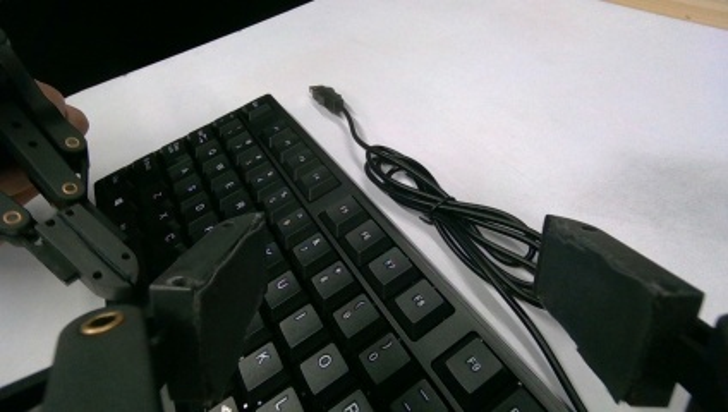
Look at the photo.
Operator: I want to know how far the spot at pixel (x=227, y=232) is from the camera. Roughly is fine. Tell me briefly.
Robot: From the lens, the spot at pixel (x=227, y=232) is about 8 centimeters away.
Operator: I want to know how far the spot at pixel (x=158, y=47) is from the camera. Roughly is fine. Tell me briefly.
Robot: From the lens, the spot at pixel (x=158, y=47) is about 44 centimeters away.
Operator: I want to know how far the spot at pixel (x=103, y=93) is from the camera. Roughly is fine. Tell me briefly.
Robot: From the lens, the spot at pixel (x=103, y=93) is about 35 centimeters away.
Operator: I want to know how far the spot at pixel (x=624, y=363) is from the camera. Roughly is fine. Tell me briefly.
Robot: From the lens, the spot at pixel (x=624, y=363) is about 7 centimeters away.
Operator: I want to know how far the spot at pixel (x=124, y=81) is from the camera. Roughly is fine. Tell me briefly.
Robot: From the lens, the spot at pixel (x=124, y=81) is about 36 centimeters away.
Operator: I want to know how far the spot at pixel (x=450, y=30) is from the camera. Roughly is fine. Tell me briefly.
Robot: From the lens, the spot at pixel (x=450, y=30) is about 32 centimeters away.
